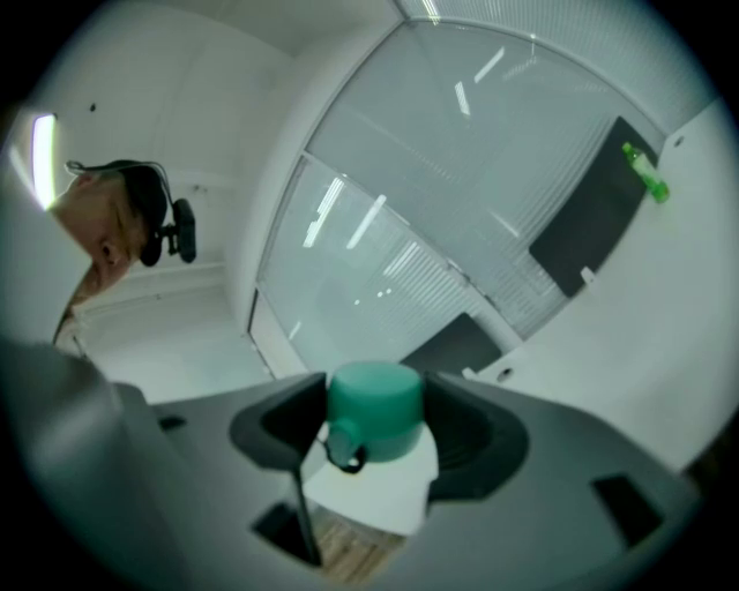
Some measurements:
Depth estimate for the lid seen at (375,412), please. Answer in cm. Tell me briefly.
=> Approximately 7.0 cm.
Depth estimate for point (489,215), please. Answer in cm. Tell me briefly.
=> Approximately 54.0 cm.
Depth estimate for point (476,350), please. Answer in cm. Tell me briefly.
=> Approximately 60.0 cm.
